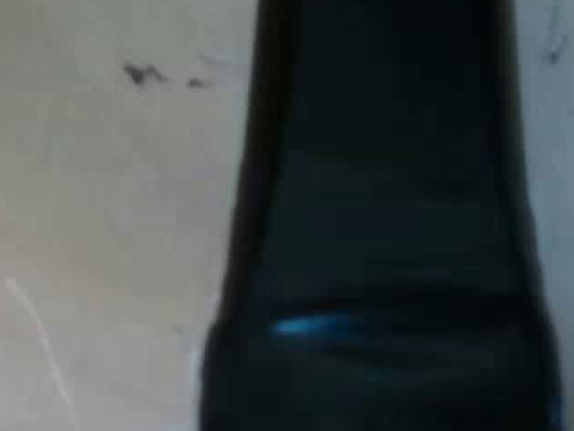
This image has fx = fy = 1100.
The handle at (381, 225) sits 90 mm from the camera.
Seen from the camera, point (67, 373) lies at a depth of 130 mm.
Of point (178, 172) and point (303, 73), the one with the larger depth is point (178, 172).
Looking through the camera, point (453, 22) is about 96 mm away.
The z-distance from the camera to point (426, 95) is 94 mm.
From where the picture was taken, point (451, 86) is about 94 mm away.
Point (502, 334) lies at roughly 85 mm from the camera.
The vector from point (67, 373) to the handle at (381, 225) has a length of 55 mm.
